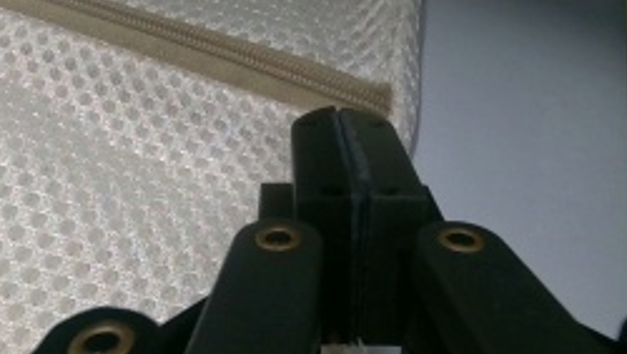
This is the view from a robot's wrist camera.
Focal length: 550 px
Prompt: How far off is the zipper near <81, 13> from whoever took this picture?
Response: 118 millimetres.

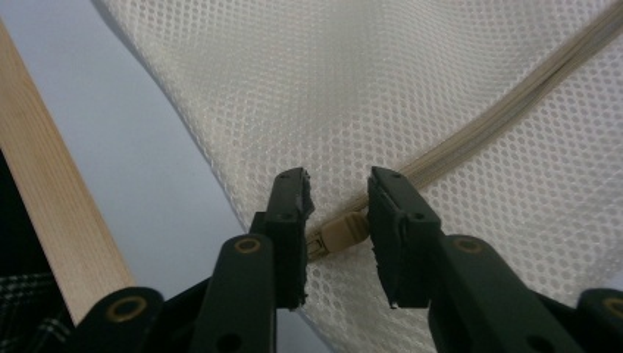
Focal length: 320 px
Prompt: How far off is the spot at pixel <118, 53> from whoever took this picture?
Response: 162 millimetres.

